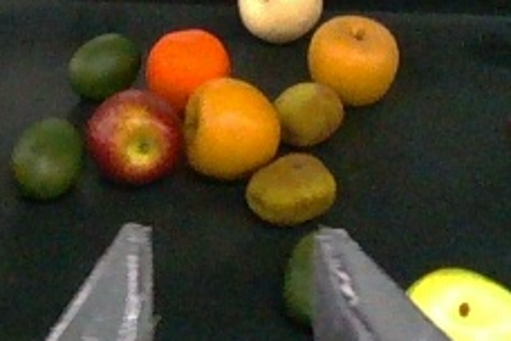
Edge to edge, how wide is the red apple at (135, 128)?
8.1 cm
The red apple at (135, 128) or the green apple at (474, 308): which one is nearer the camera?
The green apple
